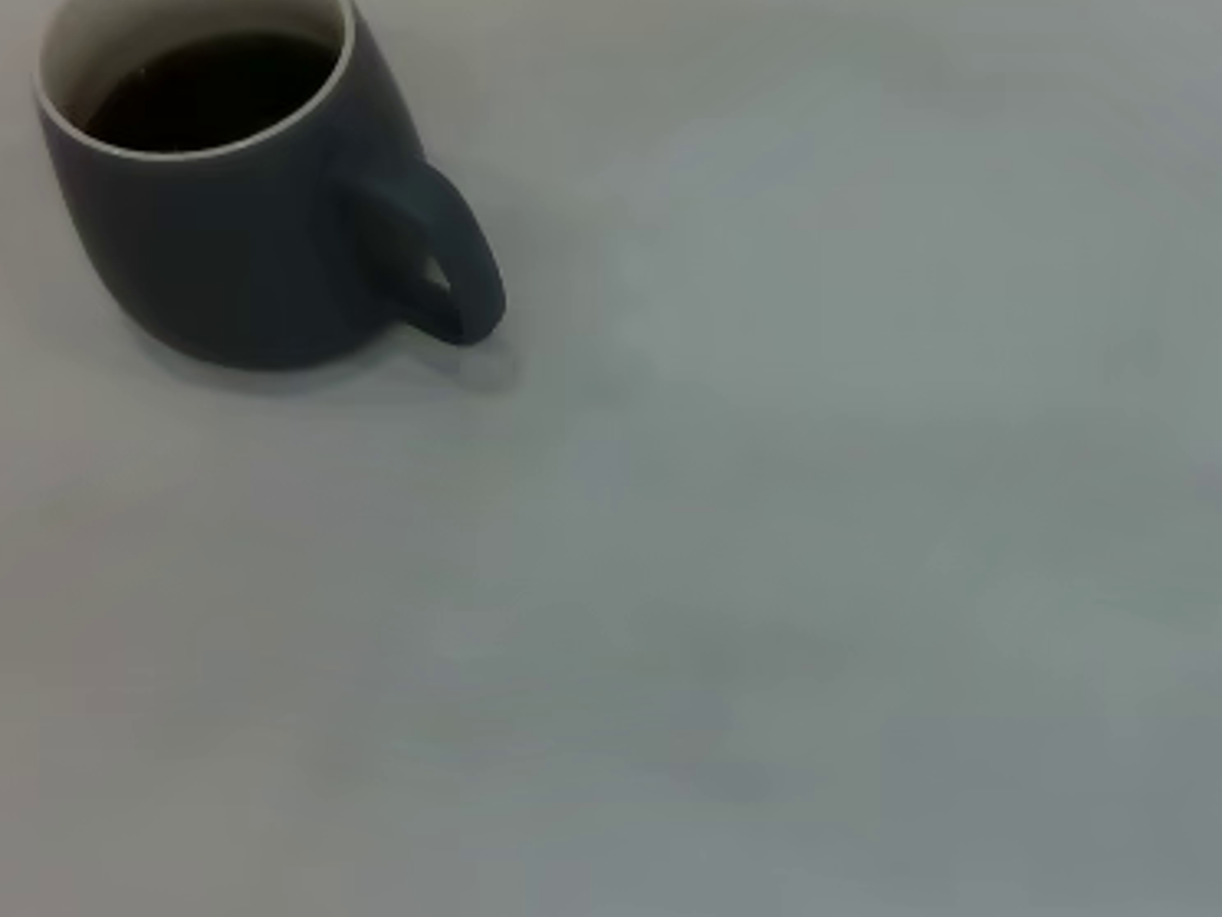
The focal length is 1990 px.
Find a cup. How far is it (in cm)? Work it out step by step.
Location: (277, 244)
Edges: (97, 265), (400, 93)
Span in pixels = sqrt((400 - 97)**2 + (265 - 93)**2) = 348 px
True span ~ 9.6 cm
Depth = focal length * true span / span in pixels = 1990 * 9.6 / 348 = 54.9 cm
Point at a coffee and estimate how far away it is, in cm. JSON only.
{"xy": [218, 90], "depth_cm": 57.2}
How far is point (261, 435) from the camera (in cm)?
56.5
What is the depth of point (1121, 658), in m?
0.54
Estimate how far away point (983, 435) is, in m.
0.57
